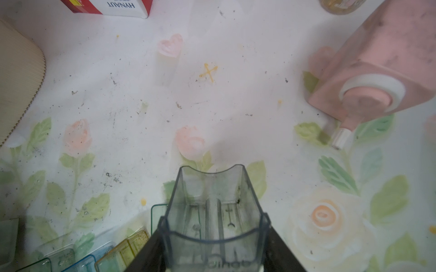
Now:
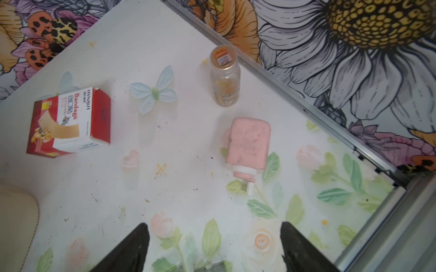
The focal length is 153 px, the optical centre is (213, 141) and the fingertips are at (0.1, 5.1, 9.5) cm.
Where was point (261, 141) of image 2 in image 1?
out of view
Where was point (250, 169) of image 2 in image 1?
[399, 86]
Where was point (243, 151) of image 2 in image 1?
[405, 47]
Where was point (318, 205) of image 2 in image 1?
[432, 203]
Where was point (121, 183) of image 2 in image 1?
[150, 73]
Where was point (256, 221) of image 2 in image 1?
[324, 187]
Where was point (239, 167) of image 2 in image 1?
[376, 78]
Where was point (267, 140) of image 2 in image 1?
out of view
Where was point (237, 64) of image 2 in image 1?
out of view
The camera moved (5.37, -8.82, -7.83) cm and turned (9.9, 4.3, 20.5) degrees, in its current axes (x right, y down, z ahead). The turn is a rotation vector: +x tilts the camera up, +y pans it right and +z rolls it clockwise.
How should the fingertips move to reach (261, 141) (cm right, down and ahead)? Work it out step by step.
Same point in image 1: out of view, so can't triangulate
Estimated depth ≈ 19.9 cm
Right of the camera = (x − centre x) × depth ÷ focal length = (261 − 213) × 19.9 ÷ 153 = 6.2 cm
Down from the camera = (y − centre y) × depth ÷ focal length = (141 − 141) × 19.9 ÷ 153 = 0.0 cm
From the fingertips = (right, down, depth) − fingertips = (6.2, 0.0, 19.9) − (0.1, 5.1, 9.5) = (6.1, -5.1, 10.4) cm
Is that point where the fingertips would close? no
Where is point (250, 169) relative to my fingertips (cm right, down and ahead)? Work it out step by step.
Same point in image 1: (399, 86)
Lens distortion: small
Without the rotation = (399, 86) rotated by (-9.9, -4.3, -20.5) degrees = (340, 67)
Disparity in y = 67 − 169 = -102 px
Pixels from centre = 67 − 141 = -74 px
Depth = (focal length × move down − pixels from centre × move ahead) ÷ disparity = (153 × (-8.82) − (-74) × (-7.83)) ÷ (-102) = (-1349.46 − 579.42) ÷ (-102) = -1928.88 ÷ (-102) = 18.9 cm
Right of the camera ≈ 4.6 cm
Down from the camera ≈ 3.2 cm
From the fingertips = (right, down, depth) − fingertips = (4.6, 3.2, 18.9) − (0.1, 5.1, 9.5) = (4.5, -1.9, 9.4) cm
Is that point where the fingertips would close? no
